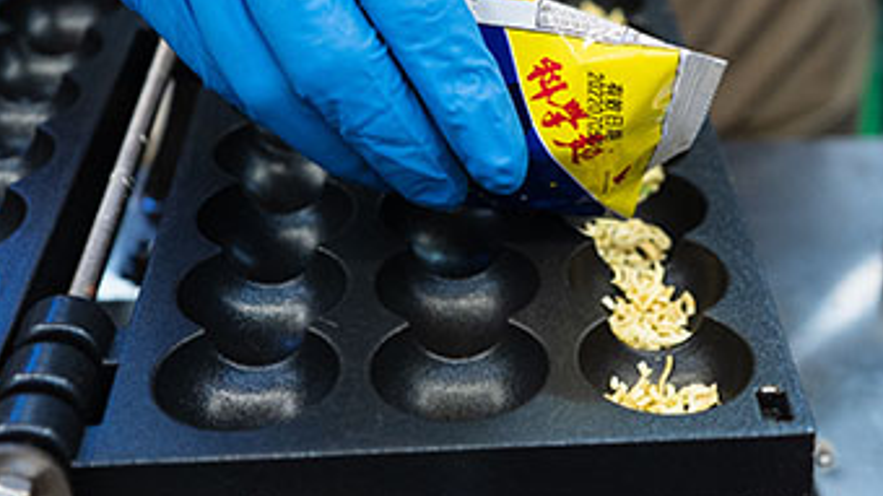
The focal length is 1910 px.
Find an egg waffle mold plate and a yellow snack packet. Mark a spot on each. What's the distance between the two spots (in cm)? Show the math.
Egg waffle mold plate: at (424, 354), depth: about 46.1 cm
Yellow snack packet: at (588, 94), depth: about 46.0 cm
Offset in the image plane: about 7.4 cm
Depth offset = 46.1 - 46.0 = 0.1 cm
Total distance = sqrt(offset in the image plane^2 + depth offset^2) = sqrt(7.4^2 + 0.1^2) = 7.4 cm
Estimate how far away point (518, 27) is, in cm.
47.1
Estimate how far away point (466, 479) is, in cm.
40.8
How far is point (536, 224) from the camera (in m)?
0.505
